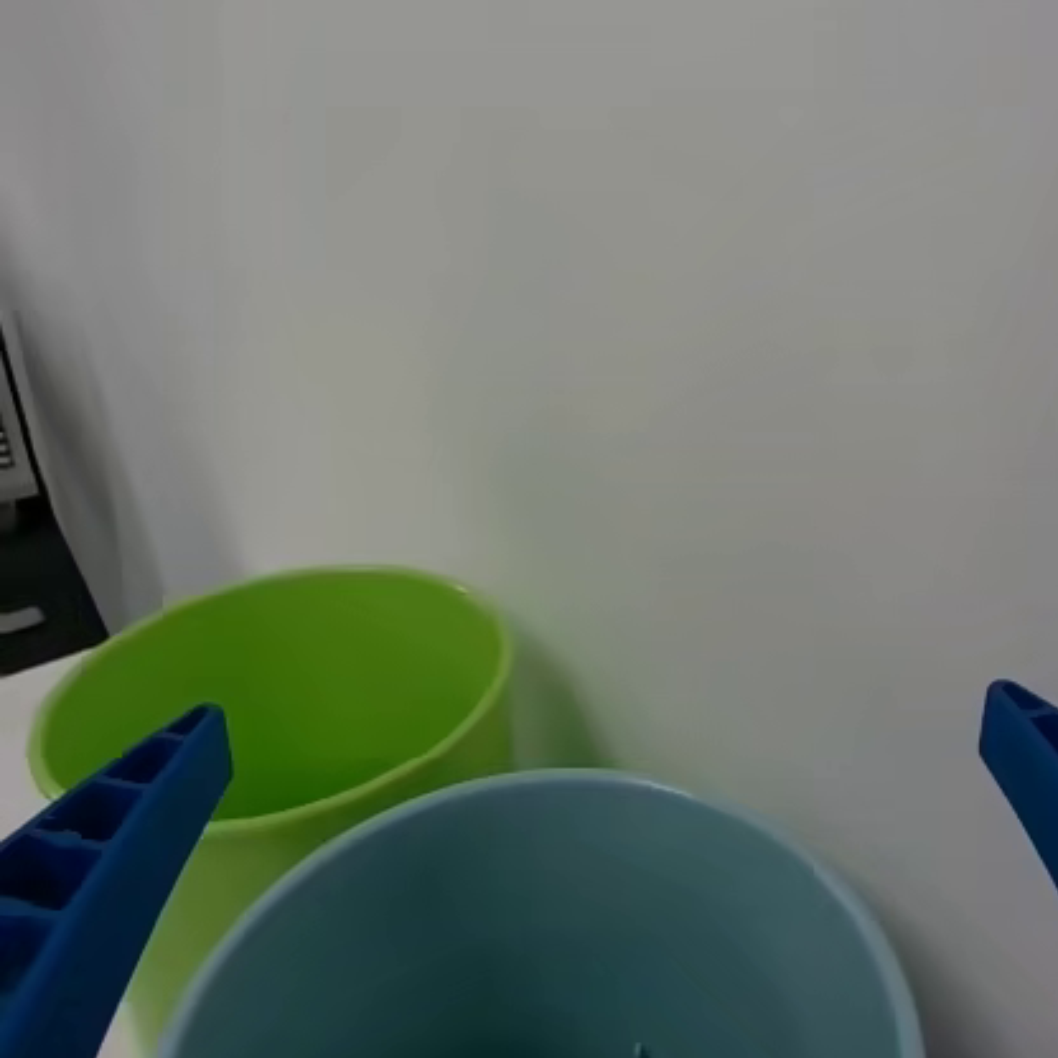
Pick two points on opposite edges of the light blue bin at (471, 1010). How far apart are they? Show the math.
Real size ≈ 16.1 cm
Edge pixels: (184, 1009), (911, 1009)
Size in pixels = 911 - 184 = 727 px
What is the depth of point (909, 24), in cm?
19.7
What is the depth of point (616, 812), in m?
0.286
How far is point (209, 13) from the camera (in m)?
0.542
